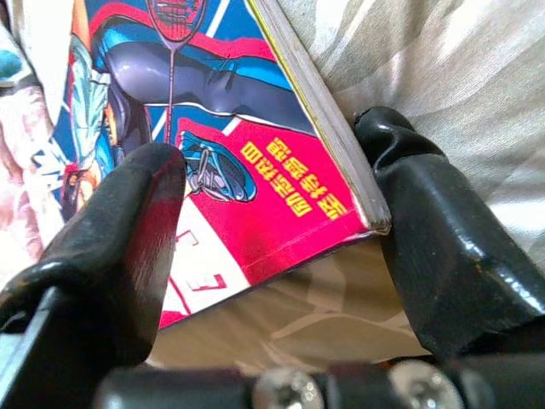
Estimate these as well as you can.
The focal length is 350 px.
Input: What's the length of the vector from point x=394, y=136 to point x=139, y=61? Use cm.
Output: As the crow flies, point x=394, y=136 to point x=139, y=61 is 10.3 centimetres.
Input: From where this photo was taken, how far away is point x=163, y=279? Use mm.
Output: The depth of point x=163, y=279 is 79 millimetres.
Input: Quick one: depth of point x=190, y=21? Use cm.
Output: From where the picture was taken, point x=190, y=21 is about 10.8 centimetres away.
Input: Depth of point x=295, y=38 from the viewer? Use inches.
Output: From where the picture was taken, point x=295, y=38 is about 3.6 inches away.
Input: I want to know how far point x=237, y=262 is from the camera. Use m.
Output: The distance from the camera to point x=237, y=262 is 0.115 metres.
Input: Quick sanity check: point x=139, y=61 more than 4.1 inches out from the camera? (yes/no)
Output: yes
